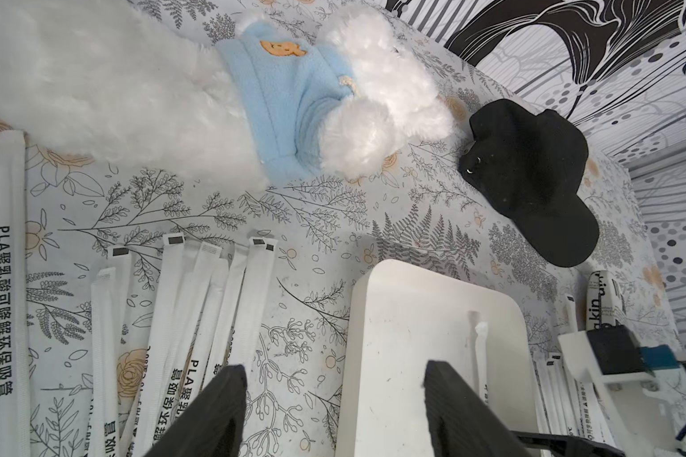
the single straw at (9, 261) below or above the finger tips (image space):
above
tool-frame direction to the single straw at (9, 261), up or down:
down
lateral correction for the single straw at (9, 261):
left
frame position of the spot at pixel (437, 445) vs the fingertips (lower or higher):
lower
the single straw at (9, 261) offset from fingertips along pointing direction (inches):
3.3
